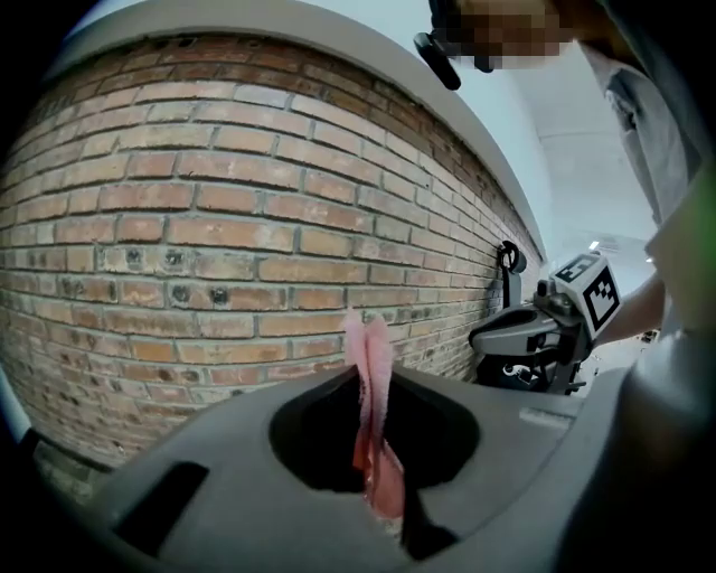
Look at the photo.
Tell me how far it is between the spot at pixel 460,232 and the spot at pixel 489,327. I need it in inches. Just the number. 20.0
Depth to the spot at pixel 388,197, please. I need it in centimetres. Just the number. 39.2
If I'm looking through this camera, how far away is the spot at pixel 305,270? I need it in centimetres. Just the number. 33.2
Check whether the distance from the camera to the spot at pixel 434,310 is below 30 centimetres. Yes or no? no
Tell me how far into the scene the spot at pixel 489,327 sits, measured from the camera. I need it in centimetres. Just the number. 18.4
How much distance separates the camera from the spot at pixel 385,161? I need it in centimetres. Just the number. 36.6
